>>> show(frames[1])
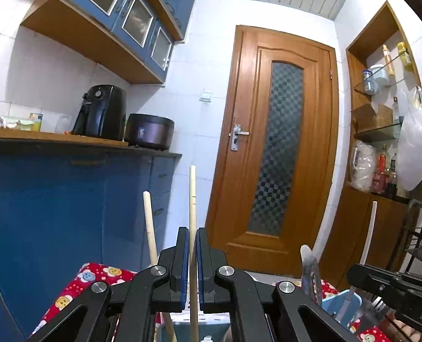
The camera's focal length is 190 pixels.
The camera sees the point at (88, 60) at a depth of 0.9 meters.
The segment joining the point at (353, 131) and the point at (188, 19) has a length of 1.6 meters.
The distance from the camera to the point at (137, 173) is 0.8 meters.
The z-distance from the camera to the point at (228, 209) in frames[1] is 1.3 meters.
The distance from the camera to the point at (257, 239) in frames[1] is 1.3 meters.
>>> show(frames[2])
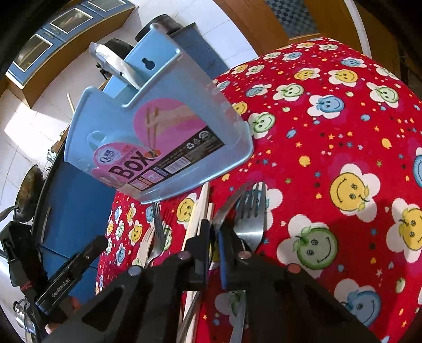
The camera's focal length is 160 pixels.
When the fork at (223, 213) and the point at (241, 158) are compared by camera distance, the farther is the point at (241, 158).
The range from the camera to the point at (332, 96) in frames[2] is 0.1 meters.
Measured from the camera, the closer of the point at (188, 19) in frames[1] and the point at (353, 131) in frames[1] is the point at (353, 131) in frames[1].
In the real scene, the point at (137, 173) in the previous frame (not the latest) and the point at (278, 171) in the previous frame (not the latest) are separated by 0.9 meters, point to point.
